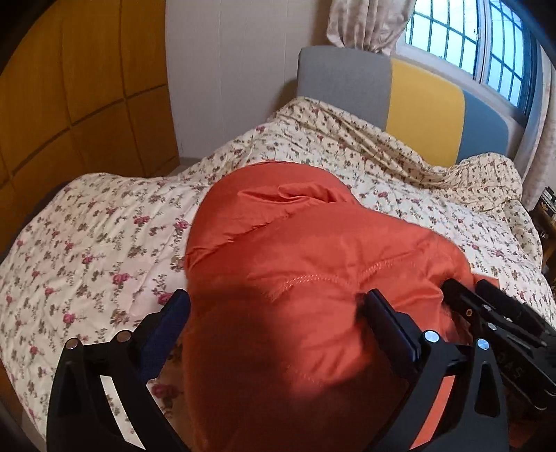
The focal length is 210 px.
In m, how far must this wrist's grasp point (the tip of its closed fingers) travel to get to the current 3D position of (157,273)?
0.198

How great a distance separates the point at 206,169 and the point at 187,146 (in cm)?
106.9

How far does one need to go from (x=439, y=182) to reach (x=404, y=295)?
865 mm

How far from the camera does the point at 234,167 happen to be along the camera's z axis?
1.762 ft

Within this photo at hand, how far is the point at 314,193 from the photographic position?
0.169m

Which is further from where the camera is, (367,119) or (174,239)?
(367,119)

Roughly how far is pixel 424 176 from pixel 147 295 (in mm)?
942

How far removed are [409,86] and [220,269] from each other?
38.33 inches

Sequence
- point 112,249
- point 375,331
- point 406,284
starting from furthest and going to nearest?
1. point 112,249
2. point 406,284
3. point 375,331

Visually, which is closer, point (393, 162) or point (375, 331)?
point (375, 331)

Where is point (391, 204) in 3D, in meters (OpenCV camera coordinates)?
(0.277, -0.067, 0.465)

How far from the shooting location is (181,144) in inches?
56.97

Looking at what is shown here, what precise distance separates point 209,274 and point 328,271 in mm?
74

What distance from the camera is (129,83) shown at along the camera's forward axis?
0.775m

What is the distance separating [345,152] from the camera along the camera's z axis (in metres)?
0.782

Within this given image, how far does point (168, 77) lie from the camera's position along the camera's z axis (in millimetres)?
1057

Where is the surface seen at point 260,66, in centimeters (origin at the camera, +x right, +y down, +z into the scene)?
(-10.4, -94.4, 94.5)

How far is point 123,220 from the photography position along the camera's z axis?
1.021 ft

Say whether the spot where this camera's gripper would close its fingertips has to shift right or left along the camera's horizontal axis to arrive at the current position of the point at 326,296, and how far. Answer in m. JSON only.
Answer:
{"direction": "right", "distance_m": 0.026}

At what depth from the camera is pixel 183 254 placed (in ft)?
0.885

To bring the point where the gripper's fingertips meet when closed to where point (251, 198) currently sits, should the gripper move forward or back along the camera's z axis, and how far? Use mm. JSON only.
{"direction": "forward", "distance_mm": 31}

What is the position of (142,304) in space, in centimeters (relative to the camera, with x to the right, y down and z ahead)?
(-16.7, 9.0, 21.4)

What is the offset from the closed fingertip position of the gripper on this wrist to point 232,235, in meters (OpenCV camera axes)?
(-0.032, -0.032, 0.019)

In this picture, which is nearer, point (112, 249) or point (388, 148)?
point (112, 249)

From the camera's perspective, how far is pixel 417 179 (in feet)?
2.394

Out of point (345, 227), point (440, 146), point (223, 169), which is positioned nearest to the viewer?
point (345, 227)

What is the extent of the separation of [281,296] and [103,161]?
4.143 feet
